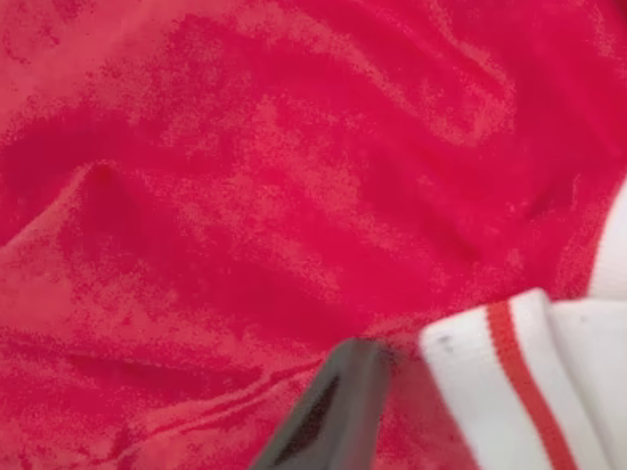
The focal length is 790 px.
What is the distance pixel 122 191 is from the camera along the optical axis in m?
0.169

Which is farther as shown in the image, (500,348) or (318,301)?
(318,301)

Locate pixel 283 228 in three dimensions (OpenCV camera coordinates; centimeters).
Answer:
(-0.5, -0.1, 15.8)

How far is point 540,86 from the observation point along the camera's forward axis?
141 millimetres

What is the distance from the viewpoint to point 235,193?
16.4 centimetres

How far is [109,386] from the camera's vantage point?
164 mm

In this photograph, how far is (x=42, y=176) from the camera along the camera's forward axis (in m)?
0.174

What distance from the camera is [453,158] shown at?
0.480 feet

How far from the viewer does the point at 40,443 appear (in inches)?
6.49

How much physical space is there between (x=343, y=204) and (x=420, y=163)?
0.017 meters

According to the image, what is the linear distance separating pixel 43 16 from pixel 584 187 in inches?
4.40

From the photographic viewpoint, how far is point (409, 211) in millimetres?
151

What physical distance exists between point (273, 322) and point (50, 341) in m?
0.041

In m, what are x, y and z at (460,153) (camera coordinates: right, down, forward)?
(0.027, -0.015, 0.145)

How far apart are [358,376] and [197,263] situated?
0.224 ft

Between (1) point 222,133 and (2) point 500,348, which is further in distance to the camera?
(1) point 222,133

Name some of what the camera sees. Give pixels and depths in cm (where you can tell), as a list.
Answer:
- garment (276,118): 16.2 cm
- folded white striped sleeve (626,423)

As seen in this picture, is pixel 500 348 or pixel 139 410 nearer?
pixel 500 348
